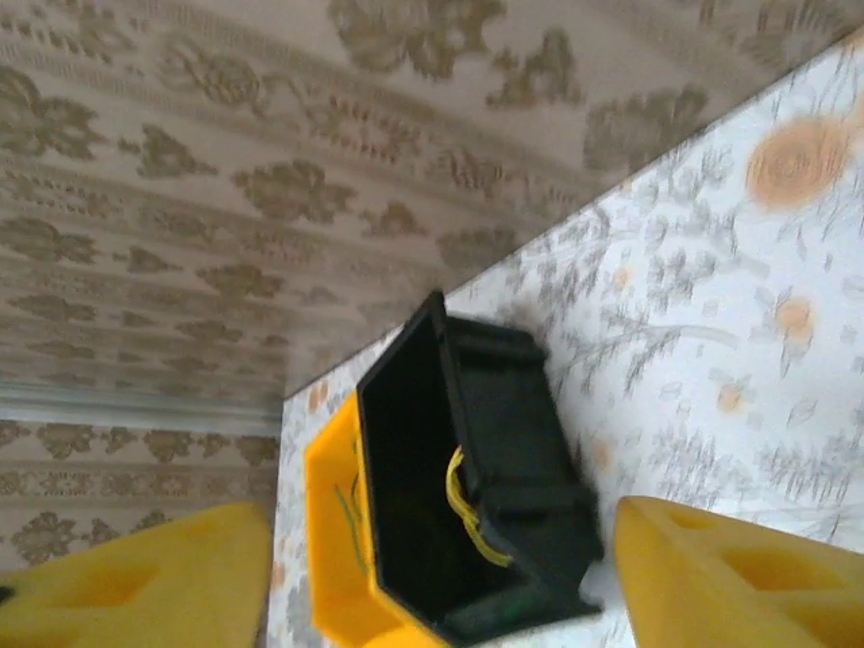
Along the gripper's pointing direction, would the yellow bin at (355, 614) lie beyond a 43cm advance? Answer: No
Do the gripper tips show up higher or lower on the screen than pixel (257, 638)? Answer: Higher
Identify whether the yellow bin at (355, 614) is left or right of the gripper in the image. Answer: left
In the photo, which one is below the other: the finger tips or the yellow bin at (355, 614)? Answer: The yellow bin at (355, 614)
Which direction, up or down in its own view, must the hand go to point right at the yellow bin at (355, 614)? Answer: down
